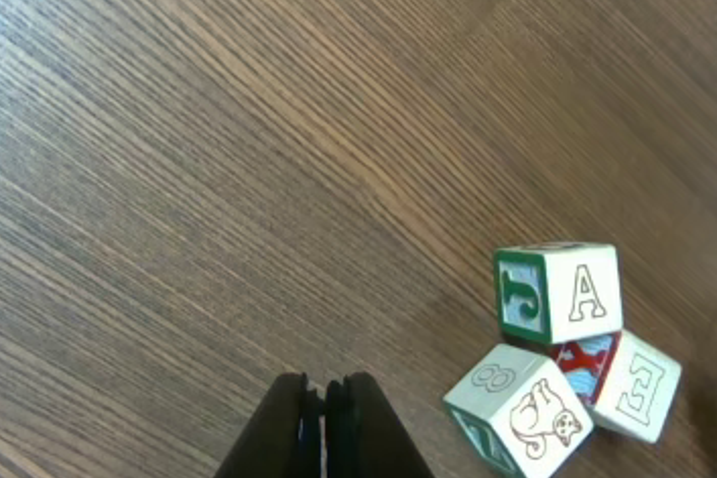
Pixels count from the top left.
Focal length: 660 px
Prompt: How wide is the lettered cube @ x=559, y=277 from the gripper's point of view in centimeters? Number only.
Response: 4

